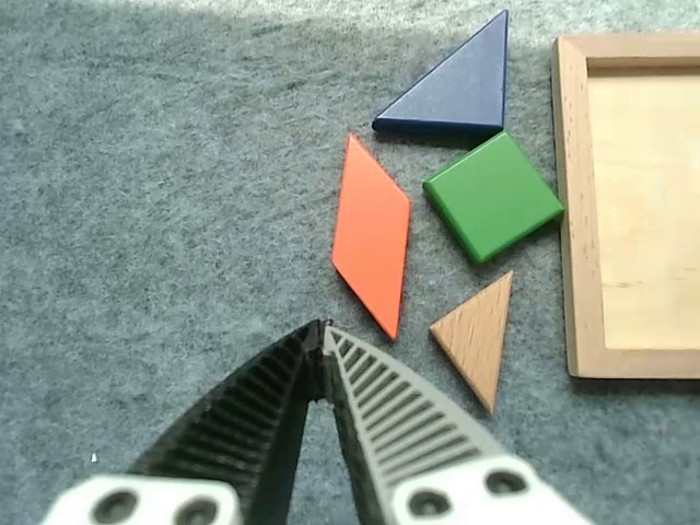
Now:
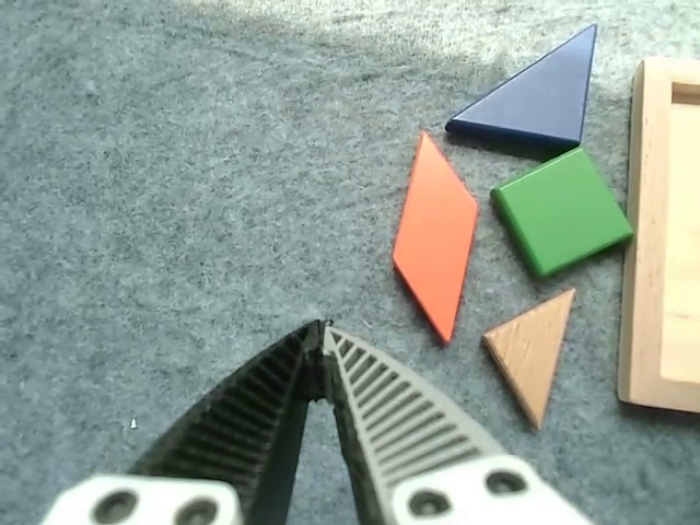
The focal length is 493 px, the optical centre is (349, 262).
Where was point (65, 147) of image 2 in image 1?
[1, 188]
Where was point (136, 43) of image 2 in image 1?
[59, 77]
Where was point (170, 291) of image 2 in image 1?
[117, 320]
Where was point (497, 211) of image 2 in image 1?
[430, 203]
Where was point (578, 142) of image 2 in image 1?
[501, 127]
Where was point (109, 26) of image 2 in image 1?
[32, 63]
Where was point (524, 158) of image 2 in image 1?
[453, 148]
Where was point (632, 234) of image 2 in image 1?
[563, 210]
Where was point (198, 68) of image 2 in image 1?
[124, 95]
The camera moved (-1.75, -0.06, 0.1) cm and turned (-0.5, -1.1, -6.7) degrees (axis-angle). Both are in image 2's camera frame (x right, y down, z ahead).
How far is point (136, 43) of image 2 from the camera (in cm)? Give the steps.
Same point in image 1: (59, 77)
Lens distortion: small
With the camera's turn undone = (59, 77) rotated by (0.5, 1.1, 6.7) degrees = (94, 42)
Parallax in x = 94 - 136 = -42 px
Pixels from centre = 94 - 349 = -255 px
Depth = (focal length * move right - pixels from centre * move ahead) / parallax = (493 * (-1.75) - (-255) * 0.1) / (-42) = (-862.75 - (-25.5)) / (-42) = -837.25 / (-42) = 19.9 cm
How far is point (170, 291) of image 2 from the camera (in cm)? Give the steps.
Same point in image 1: (117, 320)
Lens distortion: small
With the camera's turn undone = (117, 320) rotated by (0.5, 1.1, 6.7) degrees = (124, 289)
Parallax in x = 124 - 170 = -46 px
Pixels from centre = 124 - 349 = -225 px
Depth = (focal length * move right - pixels from centre * move ahead) / parallax = (493 * (-1.75) - (-225) * 0.1) / (-46) = (-862.75 - (-22.5)) / (-46) = -840.25 / (-46) = 18.3 cm
